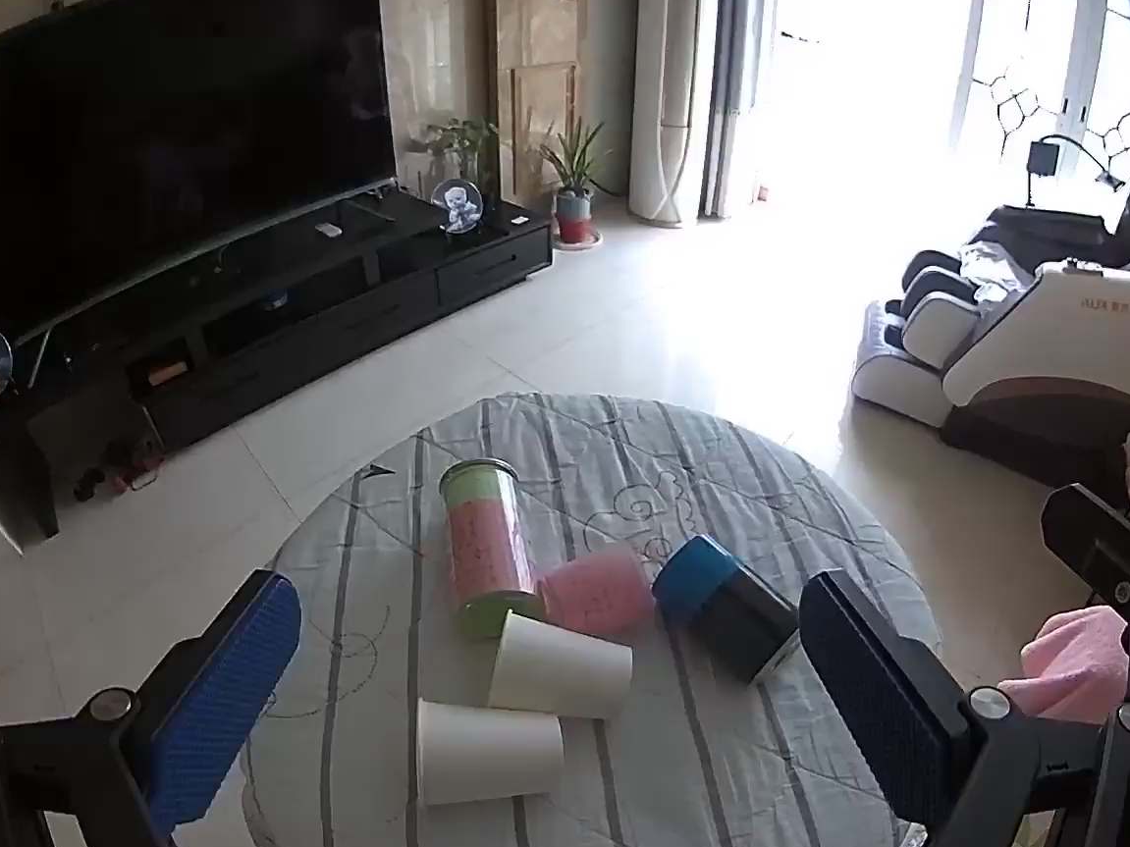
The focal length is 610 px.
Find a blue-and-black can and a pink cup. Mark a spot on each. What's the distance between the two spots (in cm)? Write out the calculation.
Blue-and-black can: at (708, 594), depth ≈ 39.5 cm
Pink cup: at (599, 594), depth ≈ 40.1 cm
Offset in the image plane ≈ 7.6 cm
Depth offset = 40.1 - 39.5 = 0.6 cm
Straight-line distance = √(offset in the image plane² + depth offset²) = √(7.6² + 0.6²) = 7.6 cm
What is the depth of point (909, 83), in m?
2.17
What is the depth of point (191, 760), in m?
0.07
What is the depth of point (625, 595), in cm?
40.3
